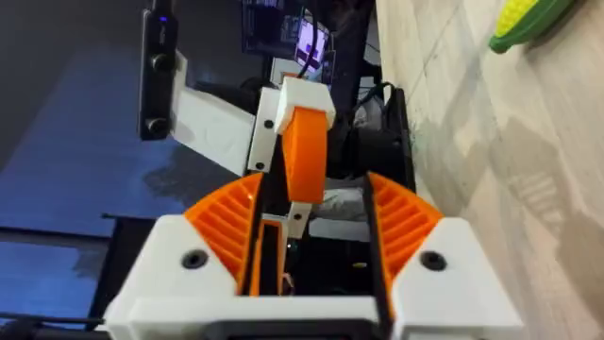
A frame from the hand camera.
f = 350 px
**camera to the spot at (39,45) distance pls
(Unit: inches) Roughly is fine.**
Estimated at 85 inches.

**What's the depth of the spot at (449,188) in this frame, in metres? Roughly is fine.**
Close to 0.34 metres.

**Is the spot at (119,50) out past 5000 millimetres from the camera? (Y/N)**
N

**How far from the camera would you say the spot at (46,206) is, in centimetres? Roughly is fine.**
Its depth is about 188 centimetres.

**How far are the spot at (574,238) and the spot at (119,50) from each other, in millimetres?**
Around 2589 millimetres.

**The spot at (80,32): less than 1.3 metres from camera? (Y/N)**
N

